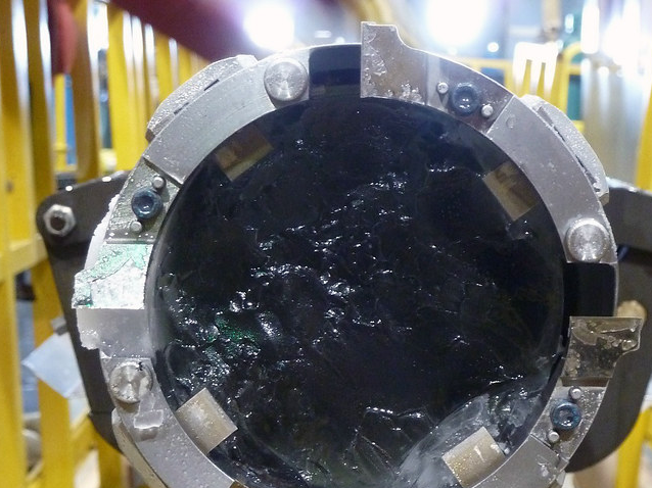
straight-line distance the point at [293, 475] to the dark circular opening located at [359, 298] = 6 centimeters
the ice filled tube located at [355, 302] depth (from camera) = 36 centimeters
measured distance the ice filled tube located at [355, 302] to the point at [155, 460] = 8 centimeters
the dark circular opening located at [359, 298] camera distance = 36 centimeters
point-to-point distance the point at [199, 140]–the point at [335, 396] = 9 centimeters
